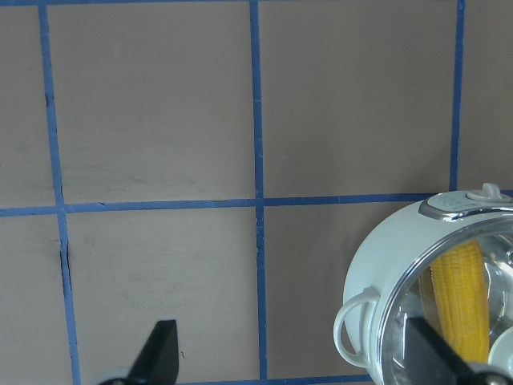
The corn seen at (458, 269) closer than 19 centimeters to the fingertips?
no
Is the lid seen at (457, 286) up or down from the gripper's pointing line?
down
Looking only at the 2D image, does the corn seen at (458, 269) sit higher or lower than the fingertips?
higher
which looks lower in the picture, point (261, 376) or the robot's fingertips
point (261, 376)
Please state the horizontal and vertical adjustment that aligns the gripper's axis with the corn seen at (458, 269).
18.9 centimeters to the right, 4.1 centimeters down
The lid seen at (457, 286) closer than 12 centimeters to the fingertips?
no
